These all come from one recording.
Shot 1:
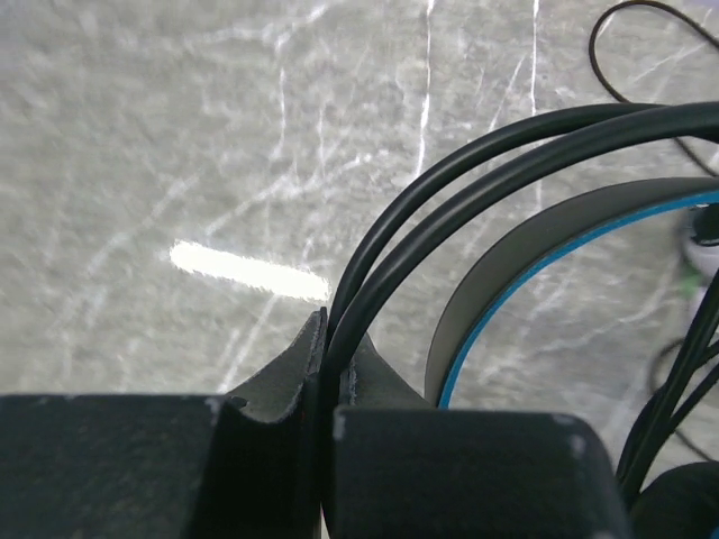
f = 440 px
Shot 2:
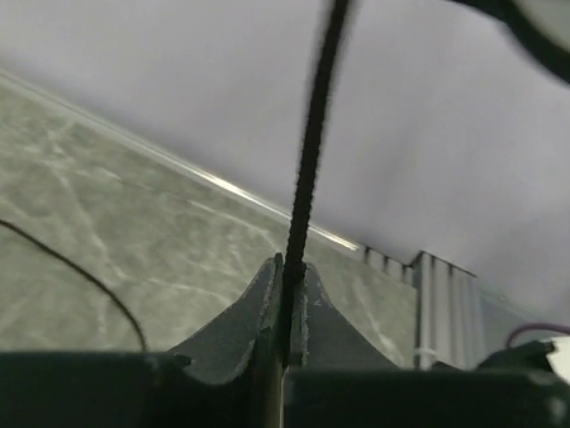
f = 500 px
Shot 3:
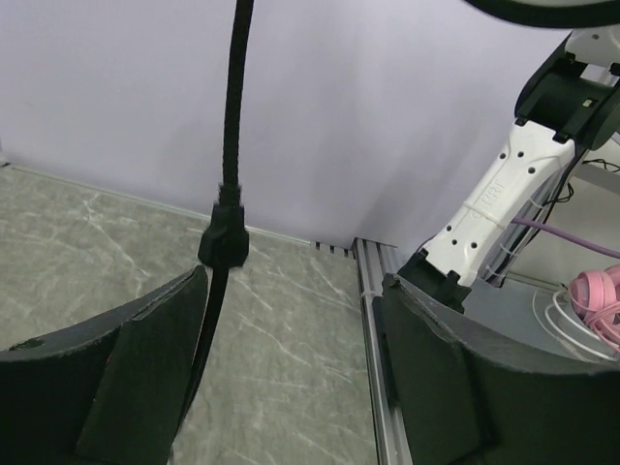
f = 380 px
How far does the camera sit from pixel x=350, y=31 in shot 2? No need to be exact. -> Along the camera's viewing axis, pixel x=350, y=31 in shot 2 is 22 in out.
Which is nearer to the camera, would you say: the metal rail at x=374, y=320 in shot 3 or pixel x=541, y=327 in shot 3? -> Comparing the metal rail at x=374, y=320 in shot 3 and pixel x=541, y=327 in shot 3, the smaller distance from the camera belongs to the metal rail at x=374, y=320 in shot 3.
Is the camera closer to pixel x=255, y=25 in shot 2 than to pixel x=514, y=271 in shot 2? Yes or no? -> Yes
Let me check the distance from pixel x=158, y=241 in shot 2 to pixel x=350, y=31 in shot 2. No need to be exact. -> The estimated distance from pixel x=350, y=31 in shot 2 to pixel x=158, y=241 in shot 2 is 12 in.
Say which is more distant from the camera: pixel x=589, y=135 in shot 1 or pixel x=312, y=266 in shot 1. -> Of pixel x=589, y=135 in shot 1 and pixel x=312, y=266 in shot 1, the one with the larger depth is pixel x=312, y=266 in shot 1.
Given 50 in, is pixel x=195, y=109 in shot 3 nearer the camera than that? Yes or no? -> Yes
